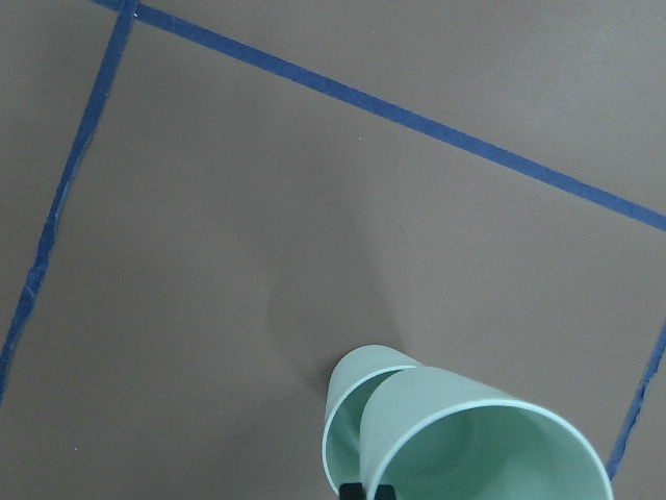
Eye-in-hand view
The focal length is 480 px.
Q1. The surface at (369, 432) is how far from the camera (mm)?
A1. 196 mm.

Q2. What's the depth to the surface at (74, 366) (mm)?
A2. 292 mm.

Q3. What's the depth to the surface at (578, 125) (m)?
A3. 0.311 m.

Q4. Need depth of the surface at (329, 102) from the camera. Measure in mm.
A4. 295 mm.

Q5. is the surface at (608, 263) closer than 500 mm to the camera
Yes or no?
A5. Yes.

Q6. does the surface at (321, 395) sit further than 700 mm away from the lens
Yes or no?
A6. No.

